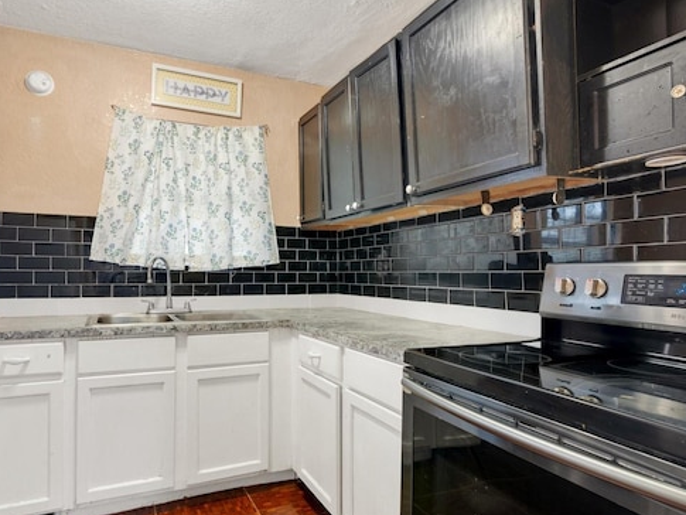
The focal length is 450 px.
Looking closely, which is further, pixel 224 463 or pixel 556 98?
pixel 224 463

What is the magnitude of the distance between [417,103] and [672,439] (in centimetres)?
138

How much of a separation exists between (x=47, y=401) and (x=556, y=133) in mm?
2036

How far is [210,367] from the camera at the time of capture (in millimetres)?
2011

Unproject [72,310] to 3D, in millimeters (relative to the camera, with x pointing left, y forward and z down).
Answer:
(1413, 2234, 278)

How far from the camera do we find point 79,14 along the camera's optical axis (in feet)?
6.81

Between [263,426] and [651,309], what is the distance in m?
1.63

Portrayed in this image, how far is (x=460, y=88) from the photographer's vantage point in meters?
1.57

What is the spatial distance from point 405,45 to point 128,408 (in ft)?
6.17

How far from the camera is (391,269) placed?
2515 mm

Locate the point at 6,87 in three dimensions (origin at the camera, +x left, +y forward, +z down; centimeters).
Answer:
(169, 214, -85)

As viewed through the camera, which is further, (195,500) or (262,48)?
(262,48)

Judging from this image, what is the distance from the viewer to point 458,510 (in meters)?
1.12

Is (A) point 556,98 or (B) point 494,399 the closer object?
(B) point 494,399

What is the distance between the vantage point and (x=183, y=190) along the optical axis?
2.50 metres

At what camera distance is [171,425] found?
6.34ft

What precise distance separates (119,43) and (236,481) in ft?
7.71

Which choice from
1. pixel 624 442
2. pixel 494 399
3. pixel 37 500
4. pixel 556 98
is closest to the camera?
pixel 624 442

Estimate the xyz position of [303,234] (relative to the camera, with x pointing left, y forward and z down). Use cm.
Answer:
(27, 294, -15)

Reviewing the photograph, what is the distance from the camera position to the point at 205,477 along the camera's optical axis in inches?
78.5

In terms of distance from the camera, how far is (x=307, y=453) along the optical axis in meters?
2.03

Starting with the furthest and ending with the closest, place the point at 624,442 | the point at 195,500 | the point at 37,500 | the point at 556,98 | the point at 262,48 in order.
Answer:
the point at 262,48 > the point at 195,500 > the point at 37,500 > the point at 556,98 > the point at 624,442

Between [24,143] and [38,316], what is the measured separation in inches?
34.7
